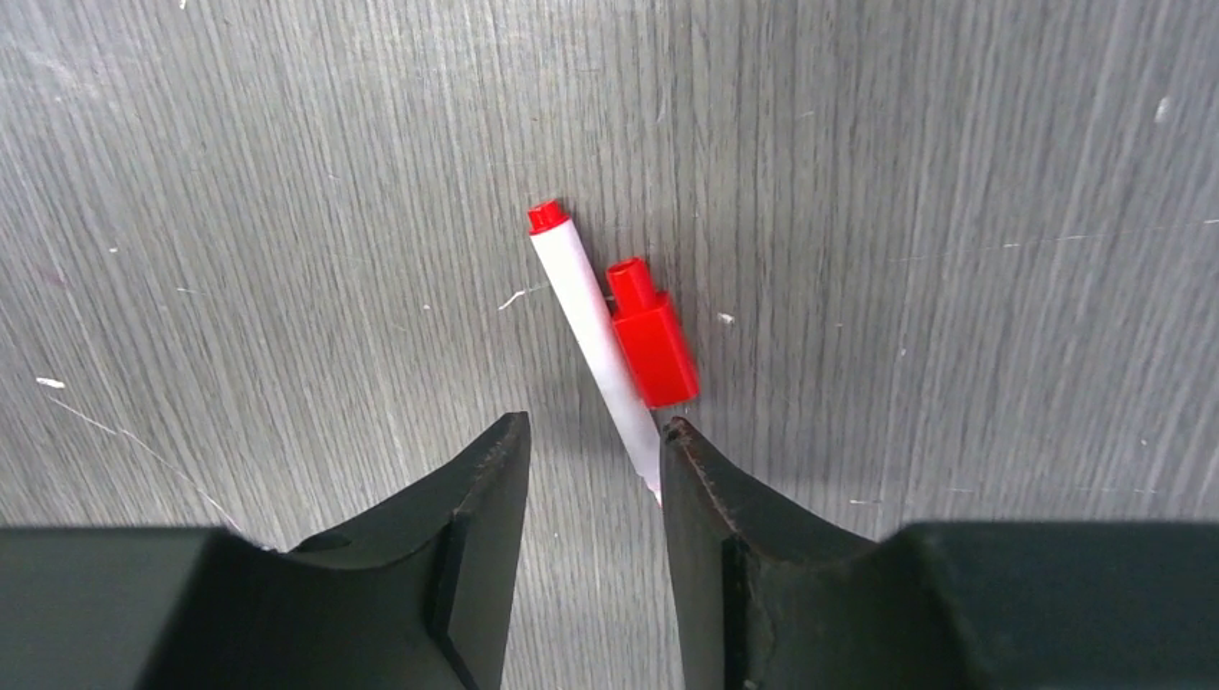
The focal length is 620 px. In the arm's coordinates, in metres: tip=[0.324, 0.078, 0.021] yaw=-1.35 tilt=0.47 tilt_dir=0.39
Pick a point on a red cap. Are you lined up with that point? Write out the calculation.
Red cap: at (649, 338)
Spot straight below the gripper: (593, 404)
Offset right in the picture ≈ 0.013 m
Offset up in the picture ≈ 0.024 m
Picture right, in the arm's axes = (cos(yaw), sin(yaw)) = (cos(-1.35), sin(-1.35)) = (0.219, -0.976)
Picture up, in the arm's axes = (-sin(yaw), cos(yaw)) = (0.976, 0.219)
Move = offset right · picture right + offset up · picture up = 0.013 · (0.219, -0.976) + 0.024 · (0.976, 0.219) = (0.026, -0.007) m
Goal = tip + move = (0.324, 0.078) + (0.026, -0.007) = (0.350, 0.071) m
Length of the move = √(0.026² + (-0.007)²) = 0.027 m
Lined up (within 0.02 m)? 0.027 ≥ 0.02, so no
